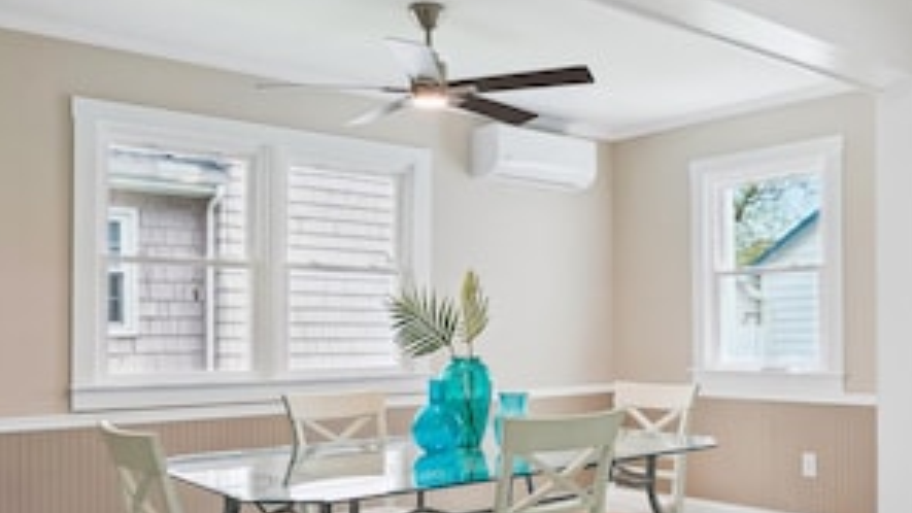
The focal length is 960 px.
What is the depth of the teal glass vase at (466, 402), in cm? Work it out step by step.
Edge pixels: (464, 354), (469, 450)
True size ≈ 34.1 cm
Size in pixels = sqrt((469 - 464)^2 + (450 - 354)^2) = 96 px
Depth = focal length * true size / size in pixels = 960 * 34.1 / 96 = 341.0 cm
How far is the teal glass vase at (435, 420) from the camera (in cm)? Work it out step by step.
Edge pixels: (431, 377), (447, 453)
True size ≈ 27.3 cm
Size in pixels = sqrt((447 - 431)^2 + (453 - 377)^2) = 78 px
Depth = focal length * true size / size in pixels = 960 * 27.3 / 78 = 336.0 cm
